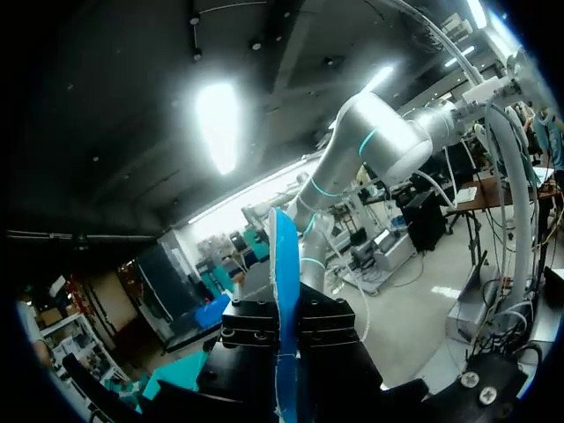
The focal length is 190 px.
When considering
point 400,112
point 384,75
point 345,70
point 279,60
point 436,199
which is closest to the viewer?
point 436,199

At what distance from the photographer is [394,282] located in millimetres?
1595

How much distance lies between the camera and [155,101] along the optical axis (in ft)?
5.225

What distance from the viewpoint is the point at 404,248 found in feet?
5.668

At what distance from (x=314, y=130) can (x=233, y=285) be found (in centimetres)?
502.2

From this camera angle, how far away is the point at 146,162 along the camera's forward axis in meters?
2.463

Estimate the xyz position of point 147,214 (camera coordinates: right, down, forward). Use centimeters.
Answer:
(-432.4, -12.9, 441.1)

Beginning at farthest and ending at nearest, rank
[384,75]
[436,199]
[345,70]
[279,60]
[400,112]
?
[400,112]
[345,70]
[384,75]
[279,60]
[436,199]

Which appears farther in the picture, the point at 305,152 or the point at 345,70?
the point at 305,152

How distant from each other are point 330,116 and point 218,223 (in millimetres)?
5015

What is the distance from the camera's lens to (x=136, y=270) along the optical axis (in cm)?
281.3

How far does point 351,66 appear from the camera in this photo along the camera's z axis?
9.290 feet

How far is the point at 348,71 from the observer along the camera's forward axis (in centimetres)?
297.1

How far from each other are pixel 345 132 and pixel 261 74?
2.898 m

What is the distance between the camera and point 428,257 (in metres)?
1.557

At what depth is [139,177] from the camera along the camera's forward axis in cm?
289.1

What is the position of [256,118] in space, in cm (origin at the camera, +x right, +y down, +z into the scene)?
(-66.0, -197.5, 323.7)

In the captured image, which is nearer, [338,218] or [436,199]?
[436,199]

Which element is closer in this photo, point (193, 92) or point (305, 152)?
point (193, 92)

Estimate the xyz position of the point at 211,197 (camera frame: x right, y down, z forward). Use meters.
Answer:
(-2.574, -0.689, 5.697)

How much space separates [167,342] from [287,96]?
5.643 m

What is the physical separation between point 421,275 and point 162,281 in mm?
2460

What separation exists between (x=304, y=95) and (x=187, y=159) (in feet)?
9.461
